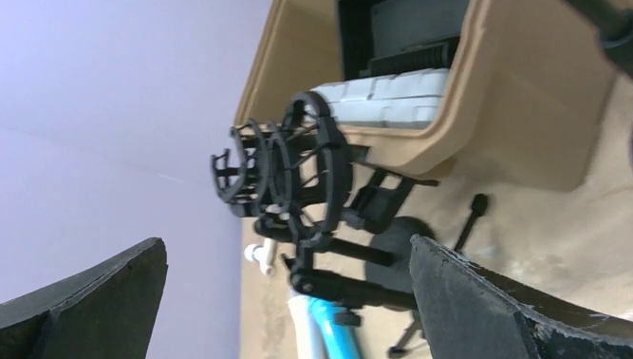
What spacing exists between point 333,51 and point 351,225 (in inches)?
16.40

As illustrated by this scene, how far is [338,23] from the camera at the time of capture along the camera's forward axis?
21.75 inches

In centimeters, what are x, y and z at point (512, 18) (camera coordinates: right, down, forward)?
(12.0, -9.8, 26.3)

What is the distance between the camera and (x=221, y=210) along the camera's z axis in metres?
1.057

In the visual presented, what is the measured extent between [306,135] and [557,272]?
9.33 inches

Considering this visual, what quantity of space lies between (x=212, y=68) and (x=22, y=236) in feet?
1.585

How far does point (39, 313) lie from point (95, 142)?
95.1 centimetres

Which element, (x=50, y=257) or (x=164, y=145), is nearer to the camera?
(x=50, y=257)

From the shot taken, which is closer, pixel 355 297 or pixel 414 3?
pixel 355 297

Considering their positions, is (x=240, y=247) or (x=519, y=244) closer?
(x=519, y=244)

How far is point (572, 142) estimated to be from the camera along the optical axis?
12.58 inches

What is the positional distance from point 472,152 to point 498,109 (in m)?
0.030

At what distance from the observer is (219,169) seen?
44.0 cm

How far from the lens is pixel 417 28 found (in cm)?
49.1

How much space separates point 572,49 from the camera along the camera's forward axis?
0.300 meters

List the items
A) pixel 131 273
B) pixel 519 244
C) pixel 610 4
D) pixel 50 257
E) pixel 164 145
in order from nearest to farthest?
pixel 131 273, pixel 610 4, pixel 519 244, pixel 50 257, pixel 164 145

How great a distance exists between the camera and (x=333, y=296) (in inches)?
12.06

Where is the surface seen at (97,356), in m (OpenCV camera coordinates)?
(-0.050, 0.041, 0.089)

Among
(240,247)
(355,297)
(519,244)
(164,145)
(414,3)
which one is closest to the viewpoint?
(355,297)

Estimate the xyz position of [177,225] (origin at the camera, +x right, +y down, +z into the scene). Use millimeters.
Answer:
(-330, 109, 956)

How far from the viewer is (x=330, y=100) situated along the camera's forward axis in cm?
41.6

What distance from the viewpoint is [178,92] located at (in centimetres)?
82.2

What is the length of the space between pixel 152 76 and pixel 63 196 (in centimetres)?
32.5
